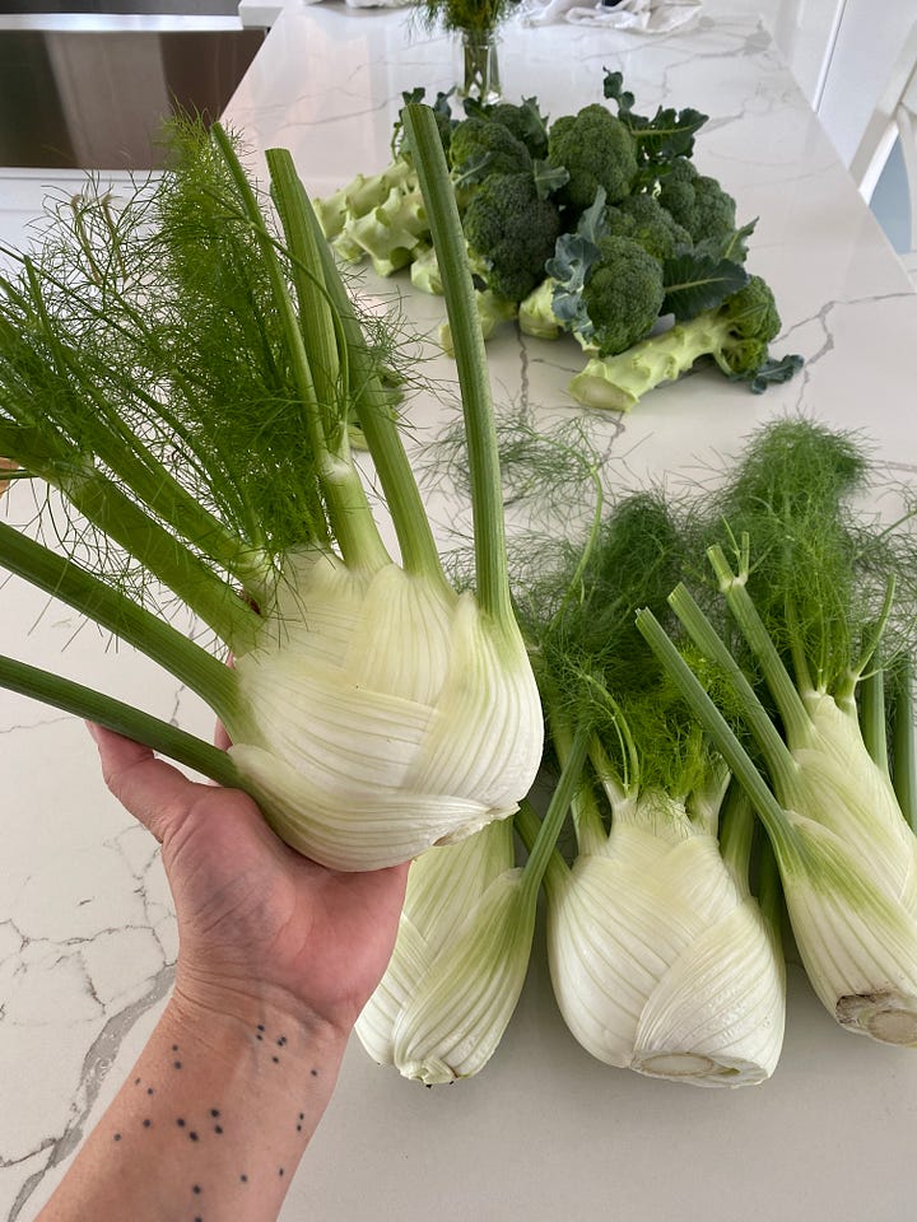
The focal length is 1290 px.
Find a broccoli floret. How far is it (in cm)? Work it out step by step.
Location: (692, 343)
Endpoints: (572, 391), (778, 325)
Size in pixels = √((778 − 572)² + (391 − 325)²) = 216 px
True size ≈ 15.9 cm
Distance from the camera = focal length × true size / size in pixels = 1290 × 15.9 / 216 = 95.0 cm
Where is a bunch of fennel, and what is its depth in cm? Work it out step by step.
Location: (664, 839)
Endpoints: (597, 518), (694, 1083)
Size in pixels = √((694 − 597)² + (1083 − 518)²) = 573 px
True size ≈ 27.3 cm
Distance from the camera = focal length × true size / size in pixels = 1290 × 27.3 / 573 = 61.5 cm
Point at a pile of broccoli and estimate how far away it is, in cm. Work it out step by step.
Location: (580, 241)
Endpoints: (358, 176), (797, 359)
Size in pixels = √((797 − 358)² + (359 − 176)²) = 476 px
True size ≈ 35.3 cm
Distance from the camera = focal length × true size / size in pixels = 1290 × 35.3 / 476 = 95.7 cm
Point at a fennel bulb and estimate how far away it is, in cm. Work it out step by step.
Location: (462, 948)
Endpoints: (404, 1076), (582, 735)
Size in pixels = √((582 − 404)² + (1076 − 735)²) = 385 px
True size ≈ 18.0 cm
Distance from the camera = focal length × true size / size in pixels = 1290 × 18.0 / 385 = 60.3 cm
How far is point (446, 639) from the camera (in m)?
0.58
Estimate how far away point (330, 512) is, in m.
0.61
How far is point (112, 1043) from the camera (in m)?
0.63
